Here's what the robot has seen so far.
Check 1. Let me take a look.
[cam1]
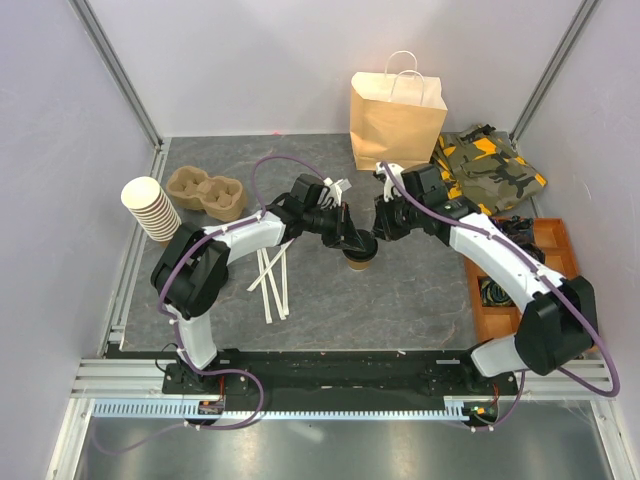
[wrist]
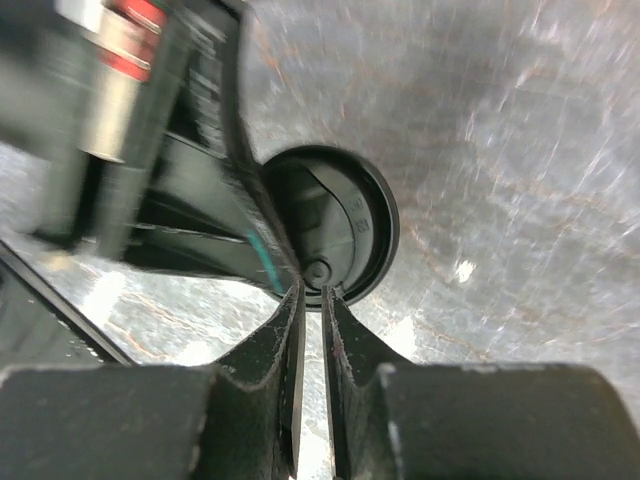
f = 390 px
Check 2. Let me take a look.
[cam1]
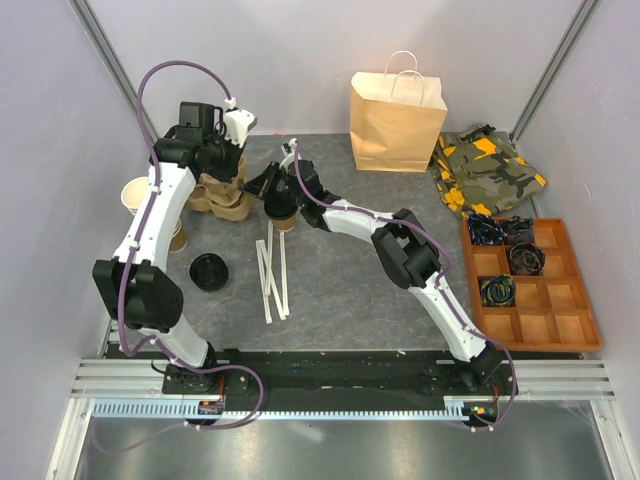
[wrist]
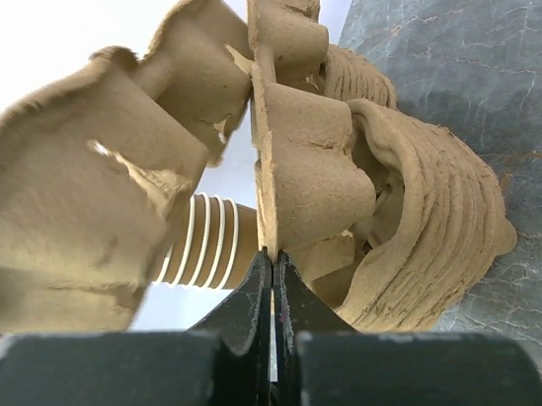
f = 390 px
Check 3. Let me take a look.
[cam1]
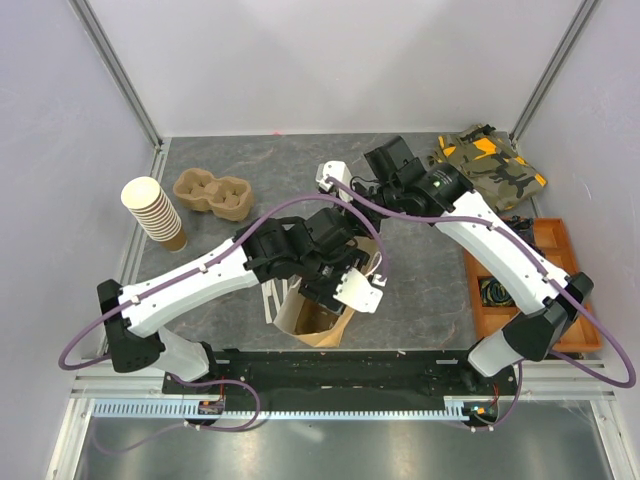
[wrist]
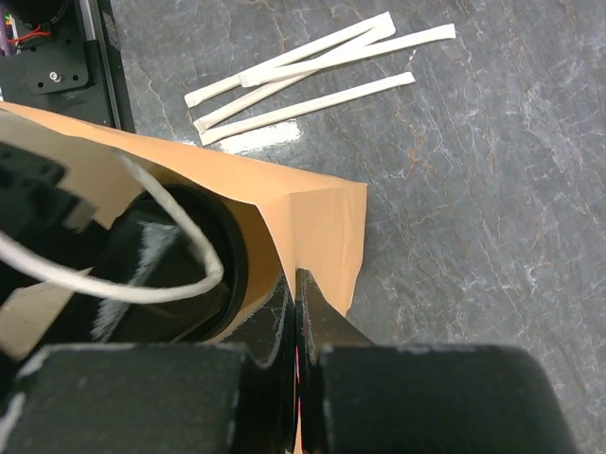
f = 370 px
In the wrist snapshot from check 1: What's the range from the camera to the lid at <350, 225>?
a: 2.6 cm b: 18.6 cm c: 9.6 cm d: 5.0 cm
b

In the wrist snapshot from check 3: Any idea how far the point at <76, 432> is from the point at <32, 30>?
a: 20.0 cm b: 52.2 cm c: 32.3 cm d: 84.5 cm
b

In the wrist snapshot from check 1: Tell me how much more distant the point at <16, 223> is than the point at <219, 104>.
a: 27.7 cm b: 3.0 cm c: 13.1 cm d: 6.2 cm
a

